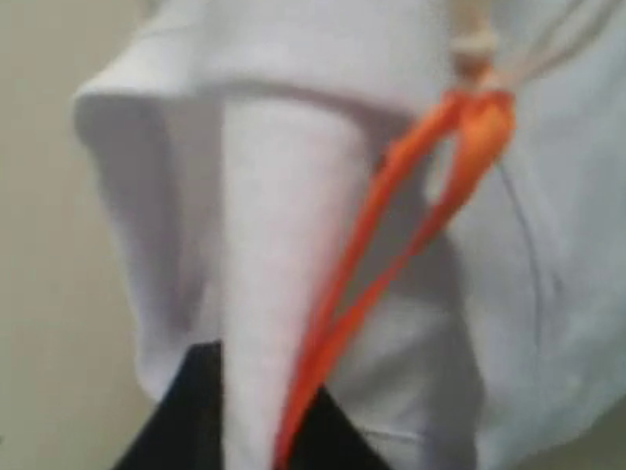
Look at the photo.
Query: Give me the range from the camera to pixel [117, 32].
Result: It's roughly 30.6cm from the lens.
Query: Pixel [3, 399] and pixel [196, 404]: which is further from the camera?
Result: The more distant is pixel [3, 399].
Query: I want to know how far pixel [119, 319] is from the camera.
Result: It's 33.6cm away.
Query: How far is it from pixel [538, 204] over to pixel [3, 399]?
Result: 26.0cm or so.
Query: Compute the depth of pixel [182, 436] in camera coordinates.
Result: Close to 8.8cm.
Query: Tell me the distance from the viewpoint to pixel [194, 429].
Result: Somewhere near 9.0cm.
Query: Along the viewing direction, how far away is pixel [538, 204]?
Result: It's about 25.4cm away.
